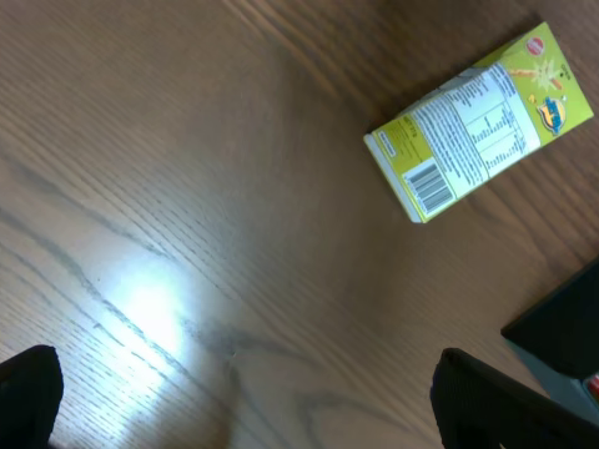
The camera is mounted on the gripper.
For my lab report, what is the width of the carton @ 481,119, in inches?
3

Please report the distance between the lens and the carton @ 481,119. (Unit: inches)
11

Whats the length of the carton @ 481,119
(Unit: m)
0.15

